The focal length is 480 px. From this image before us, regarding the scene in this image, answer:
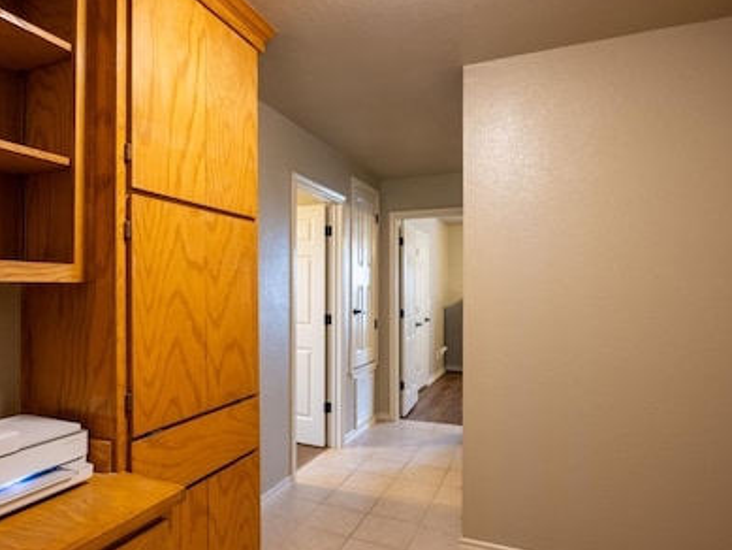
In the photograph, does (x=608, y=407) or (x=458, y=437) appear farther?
(x=458, y=437)

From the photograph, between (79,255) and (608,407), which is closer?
(79,255)

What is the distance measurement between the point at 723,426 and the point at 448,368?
5.57 meters

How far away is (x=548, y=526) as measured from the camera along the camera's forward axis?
2.28 meters

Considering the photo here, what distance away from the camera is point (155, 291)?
1436 millimetres

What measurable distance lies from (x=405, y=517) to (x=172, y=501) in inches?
73.2

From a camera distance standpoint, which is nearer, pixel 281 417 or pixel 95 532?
pixel 95 532

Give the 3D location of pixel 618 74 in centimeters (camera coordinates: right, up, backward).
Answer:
(107, 86, -225)

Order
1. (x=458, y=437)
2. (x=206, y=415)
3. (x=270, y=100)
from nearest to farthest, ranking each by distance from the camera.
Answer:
(x=206, y=415)
(x=270, y=100)
(x=458, y=437)

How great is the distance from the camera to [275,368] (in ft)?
9.68

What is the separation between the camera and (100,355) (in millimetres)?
1308

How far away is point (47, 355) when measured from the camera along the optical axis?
139cm

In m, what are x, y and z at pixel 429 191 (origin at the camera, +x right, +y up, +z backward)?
(0.57, 0.78, -4.70)

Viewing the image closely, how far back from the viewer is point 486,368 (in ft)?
7.79

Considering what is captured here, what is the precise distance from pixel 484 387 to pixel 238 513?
4.13ft

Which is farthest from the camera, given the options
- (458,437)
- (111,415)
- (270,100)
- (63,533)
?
(458,437)

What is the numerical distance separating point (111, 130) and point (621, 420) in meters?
2.28

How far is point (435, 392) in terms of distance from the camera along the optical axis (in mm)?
6099

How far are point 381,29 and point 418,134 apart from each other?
56.8 inches

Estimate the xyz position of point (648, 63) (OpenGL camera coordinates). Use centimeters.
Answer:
(117, 89, -222)

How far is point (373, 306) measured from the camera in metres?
4.72

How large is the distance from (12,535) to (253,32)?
1872 mm

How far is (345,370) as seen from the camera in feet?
13.3
